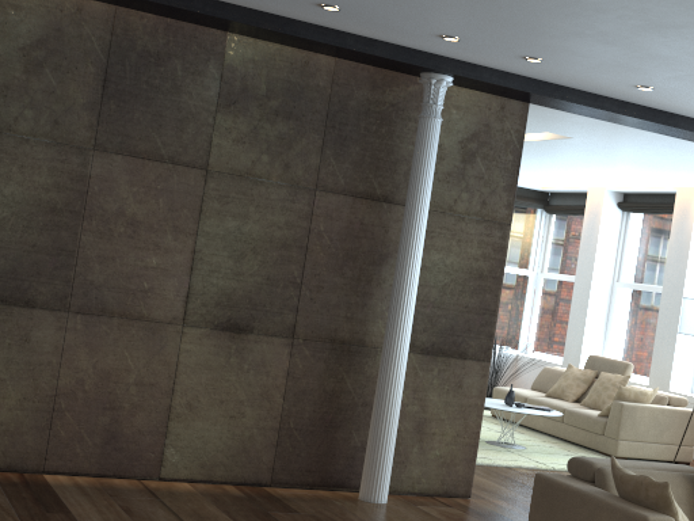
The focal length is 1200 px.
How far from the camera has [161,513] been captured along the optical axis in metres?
6.86

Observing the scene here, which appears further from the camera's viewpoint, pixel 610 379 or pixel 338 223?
pixel 610 379

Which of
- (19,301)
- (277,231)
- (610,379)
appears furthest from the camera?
(610,379)

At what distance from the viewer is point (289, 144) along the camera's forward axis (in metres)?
7.99

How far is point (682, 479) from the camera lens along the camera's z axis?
20.9 ft

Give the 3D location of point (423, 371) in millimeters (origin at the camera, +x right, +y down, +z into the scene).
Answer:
(542, 778, 8455)

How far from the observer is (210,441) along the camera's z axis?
789 cm

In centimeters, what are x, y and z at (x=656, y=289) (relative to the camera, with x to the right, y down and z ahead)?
(379, 36, 1449)

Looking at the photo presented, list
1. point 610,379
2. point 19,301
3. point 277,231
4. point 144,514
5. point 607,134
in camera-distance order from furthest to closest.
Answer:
point 610,379 → point 607,134 → point 277,231 → point 19,301 → point 144,514

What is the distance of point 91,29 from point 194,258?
155 centimetres

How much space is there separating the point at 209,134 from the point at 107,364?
5.17ft

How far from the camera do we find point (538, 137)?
37.5 feet

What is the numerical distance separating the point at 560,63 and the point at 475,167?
1.26 meters

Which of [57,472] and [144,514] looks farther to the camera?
[57,472]

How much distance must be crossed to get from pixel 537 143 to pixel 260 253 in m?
4.55

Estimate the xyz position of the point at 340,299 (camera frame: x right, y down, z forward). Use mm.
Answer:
(-38, 262, 8184)

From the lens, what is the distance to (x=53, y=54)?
738cm

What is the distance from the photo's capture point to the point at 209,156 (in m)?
7.78

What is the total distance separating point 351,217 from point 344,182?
244mm

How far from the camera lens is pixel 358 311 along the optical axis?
8.24 meters

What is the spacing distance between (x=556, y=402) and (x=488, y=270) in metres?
4.94

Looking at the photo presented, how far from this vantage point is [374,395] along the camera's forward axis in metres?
8.32

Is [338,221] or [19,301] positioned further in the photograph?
[338,221]
